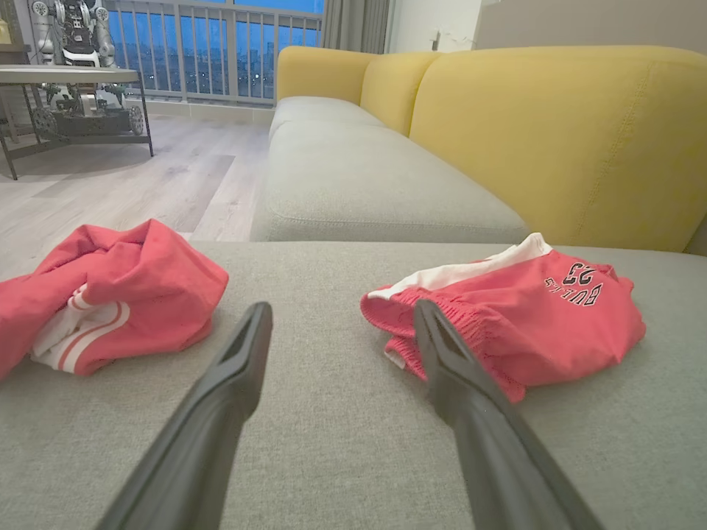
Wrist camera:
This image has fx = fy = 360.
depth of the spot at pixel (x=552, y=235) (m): 0.72
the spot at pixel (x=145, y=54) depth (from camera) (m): 2.80
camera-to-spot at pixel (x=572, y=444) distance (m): 0.24
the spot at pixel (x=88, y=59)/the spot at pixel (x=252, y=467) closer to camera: spot at pixel (x=252, y=467)
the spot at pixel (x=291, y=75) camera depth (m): 2.29
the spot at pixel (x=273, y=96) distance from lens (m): 3.09
